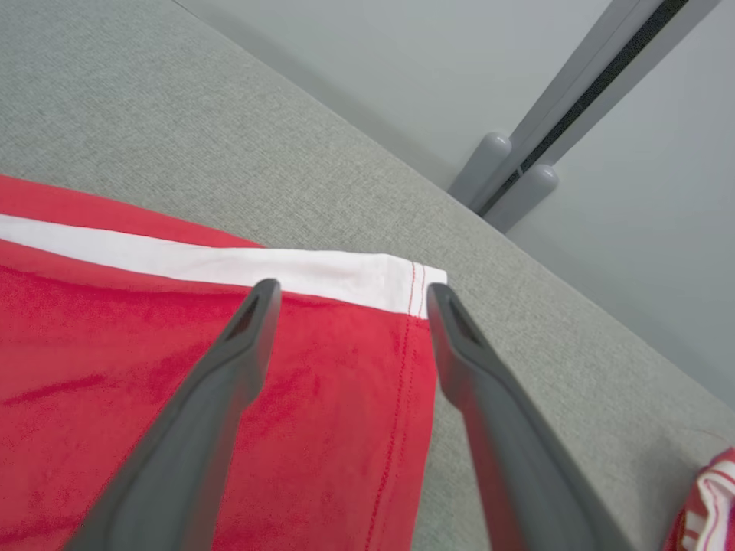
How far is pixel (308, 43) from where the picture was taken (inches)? It's 21.4 inches away.
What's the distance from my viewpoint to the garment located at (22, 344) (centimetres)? Around 13.7 centimetres.
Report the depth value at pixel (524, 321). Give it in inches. It's 9.1 inches away.
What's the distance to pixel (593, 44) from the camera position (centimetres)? That's 34.9 centimetres.
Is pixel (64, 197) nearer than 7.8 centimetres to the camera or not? no
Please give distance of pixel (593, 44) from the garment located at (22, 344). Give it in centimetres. Roughly 47.7 centimetres.
